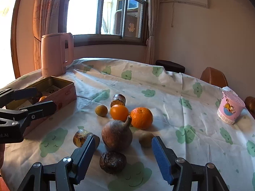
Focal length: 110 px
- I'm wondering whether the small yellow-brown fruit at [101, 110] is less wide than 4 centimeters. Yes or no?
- Yes
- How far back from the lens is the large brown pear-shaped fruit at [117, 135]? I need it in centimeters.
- I'd estimate 15 centimeters.
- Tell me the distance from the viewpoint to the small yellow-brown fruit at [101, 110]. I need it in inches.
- I'd estimate 9 inches.
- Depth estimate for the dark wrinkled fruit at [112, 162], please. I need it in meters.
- Roughly 0.13 meters.
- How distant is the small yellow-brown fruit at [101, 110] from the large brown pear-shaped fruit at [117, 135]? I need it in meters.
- approx 0.10 meters
